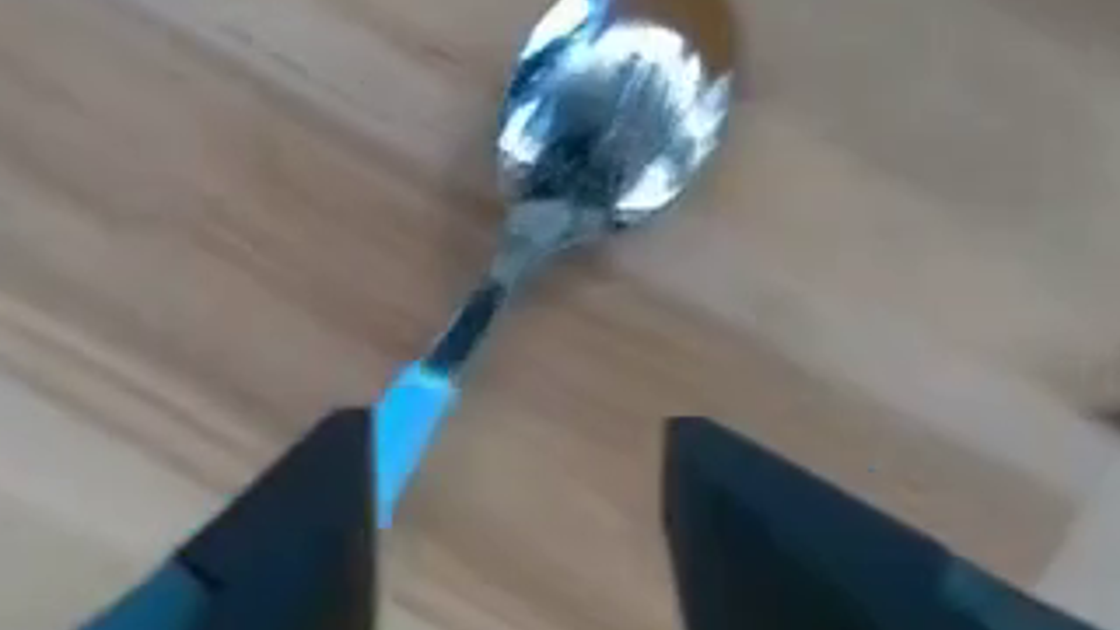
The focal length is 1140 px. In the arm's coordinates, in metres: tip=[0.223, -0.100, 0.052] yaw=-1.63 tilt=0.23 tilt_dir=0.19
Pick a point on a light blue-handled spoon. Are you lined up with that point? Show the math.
Light blue-handled spoon: at (614, 96)
Going straight down, the gripper lands at: (535, 328)
Offset right in the picture ≈ 0.011 m
Offset up in the picture ≈ 0.036 m
Picture right, in the arm's axes = (cos(yaw), sin(yaw)) = (cos(-1.63), sin(-1.63)) = (-0.059, -0.998)
Picture up, in the arm's axes = (-sin(yaw), cos(yaw)) = (0.998, -0.059)
Move = offset right × picture right + offset up × picture up = 0.011 × (-0.059, -0.998) + 0.036 × (0.998, -0.059) = (0.035, -0.013) m
Goal = tip + move = (0.223, -0.100) + (0.035, -0.013) = (0.258, -0.113) m
Distance to move = √(0.035² + (-0.013)²) = 0.037 m
Lined up (within 0.02 m)? 0.037 ≥ 0.02, so no
